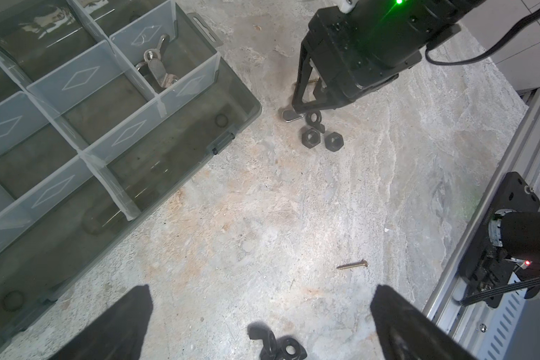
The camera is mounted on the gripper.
- If a grasp were aimed at the exact centre of this view, on which side of the gripper would the grey-green organizer case at (x=39, y=219) be, right or left?
- Left
- If you were moving the thin screw at (x=361, y=263) instead, would you move it right or left, as the camera sees it, to put it dead centre?
- Left
